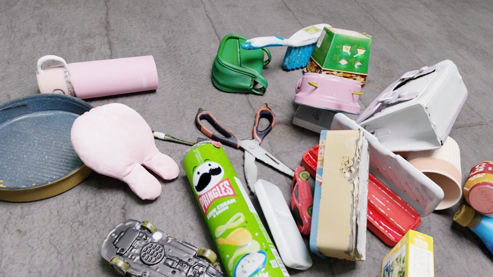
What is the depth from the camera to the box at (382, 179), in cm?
54.6
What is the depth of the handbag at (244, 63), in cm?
74.2
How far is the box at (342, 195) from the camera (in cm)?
47.7
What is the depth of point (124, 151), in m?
0.494
